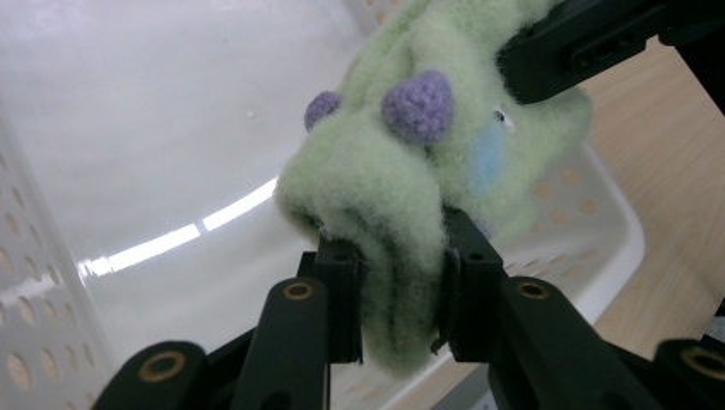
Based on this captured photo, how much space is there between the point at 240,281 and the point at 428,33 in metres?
0.133

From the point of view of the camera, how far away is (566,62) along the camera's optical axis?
0.091 meters

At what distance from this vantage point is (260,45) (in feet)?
0.704

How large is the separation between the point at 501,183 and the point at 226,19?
190 mm

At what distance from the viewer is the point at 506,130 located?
98 millimetres

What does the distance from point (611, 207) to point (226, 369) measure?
0.166 metres

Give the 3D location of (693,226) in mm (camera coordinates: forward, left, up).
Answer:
(326, -293, -19)

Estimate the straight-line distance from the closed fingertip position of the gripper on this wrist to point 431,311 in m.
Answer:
0.035

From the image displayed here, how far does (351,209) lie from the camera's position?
8.1cm

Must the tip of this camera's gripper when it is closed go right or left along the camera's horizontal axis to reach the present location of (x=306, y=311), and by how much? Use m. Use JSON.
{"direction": "left", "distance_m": 0.019}

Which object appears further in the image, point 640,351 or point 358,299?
point 640,351

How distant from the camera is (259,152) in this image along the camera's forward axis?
19.4 cm

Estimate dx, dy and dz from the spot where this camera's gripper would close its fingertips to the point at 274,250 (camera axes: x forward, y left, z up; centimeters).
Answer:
(6.8, 5.3, -1.5)

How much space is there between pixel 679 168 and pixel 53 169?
18.58 inches

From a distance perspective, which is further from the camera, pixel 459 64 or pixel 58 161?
pixel 58 161

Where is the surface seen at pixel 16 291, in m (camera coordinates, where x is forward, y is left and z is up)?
(0.117, 0.110, -0.027)

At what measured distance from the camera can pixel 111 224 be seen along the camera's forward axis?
157 millimetres

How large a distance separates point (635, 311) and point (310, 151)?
28.6cm

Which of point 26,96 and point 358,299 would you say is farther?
point 26,96

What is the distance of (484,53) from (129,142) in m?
0.159

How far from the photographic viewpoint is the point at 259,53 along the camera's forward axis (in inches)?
8.36

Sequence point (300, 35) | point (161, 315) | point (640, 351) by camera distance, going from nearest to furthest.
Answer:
point (161, 315) < point (300, 35) < point (640, 351)

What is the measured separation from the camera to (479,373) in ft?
0.326

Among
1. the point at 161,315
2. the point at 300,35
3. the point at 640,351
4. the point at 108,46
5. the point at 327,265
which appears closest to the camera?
the point at 327,265

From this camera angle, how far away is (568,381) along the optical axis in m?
0.048

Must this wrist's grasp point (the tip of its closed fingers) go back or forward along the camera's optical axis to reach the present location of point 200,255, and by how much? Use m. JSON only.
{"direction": "forward", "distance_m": 0.054}

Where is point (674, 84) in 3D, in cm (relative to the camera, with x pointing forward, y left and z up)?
(40.1, -33.9, 13.2)
